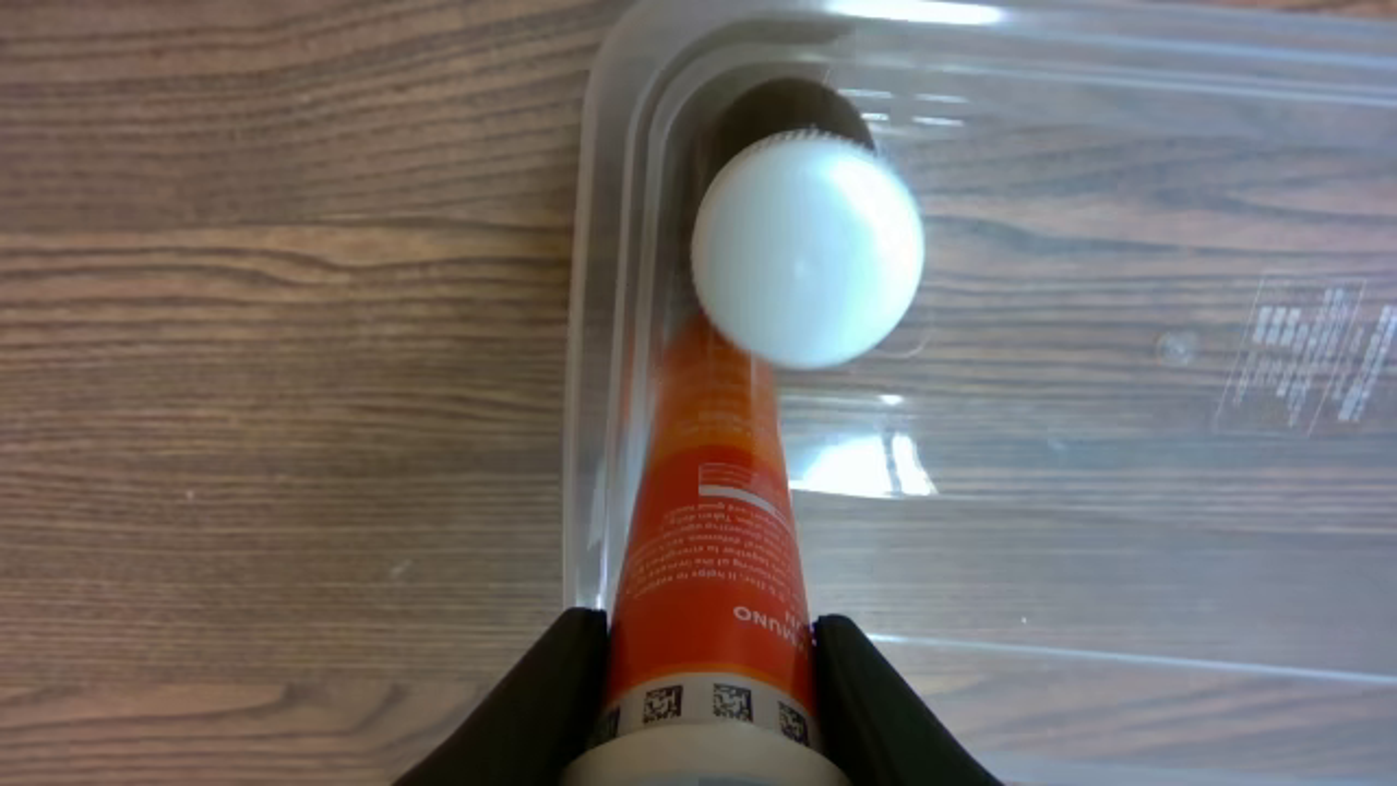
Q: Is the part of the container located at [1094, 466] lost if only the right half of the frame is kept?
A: no
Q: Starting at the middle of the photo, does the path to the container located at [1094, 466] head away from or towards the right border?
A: towards
